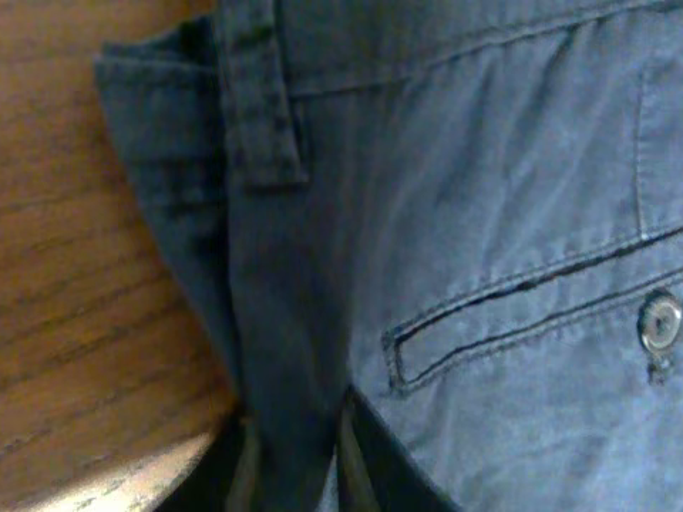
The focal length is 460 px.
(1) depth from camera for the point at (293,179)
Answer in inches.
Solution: It's roughly 3.5in from the lens.
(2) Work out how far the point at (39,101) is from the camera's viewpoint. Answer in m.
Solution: The depth is 0.069m.
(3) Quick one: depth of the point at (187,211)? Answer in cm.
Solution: Roughly 8.2cm from the viewpoint.
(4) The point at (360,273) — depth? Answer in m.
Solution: Roughly 0.099m.
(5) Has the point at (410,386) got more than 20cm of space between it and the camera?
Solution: No
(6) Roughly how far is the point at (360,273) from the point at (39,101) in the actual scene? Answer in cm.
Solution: About 6.7cm apart.
